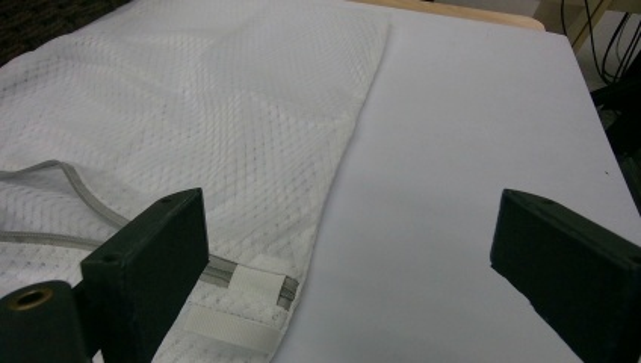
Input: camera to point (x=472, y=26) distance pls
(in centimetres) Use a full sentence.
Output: Point (x=472, y=26) appears at a camera distance of 35.0 centimetres.
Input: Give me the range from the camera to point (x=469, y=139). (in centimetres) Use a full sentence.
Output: The estimated depth of point (x=469, y=139) from the camera is 23.1 centimetres.
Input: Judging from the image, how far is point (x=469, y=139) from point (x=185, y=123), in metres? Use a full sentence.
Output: As the crow flies, point (x=469, y=139) to point (x=185, y=123) is 0.201 metres.
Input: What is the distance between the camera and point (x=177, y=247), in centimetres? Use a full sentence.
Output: In this image, the depth of point (x=177, y=247) is roughly 7.8 centimetres.
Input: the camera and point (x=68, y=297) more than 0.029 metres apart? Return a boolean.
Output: True
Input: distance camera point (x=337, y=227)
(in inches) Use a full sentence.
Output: The estimated depth of point (x=337, y=227) from the camera is 7.2 inches.
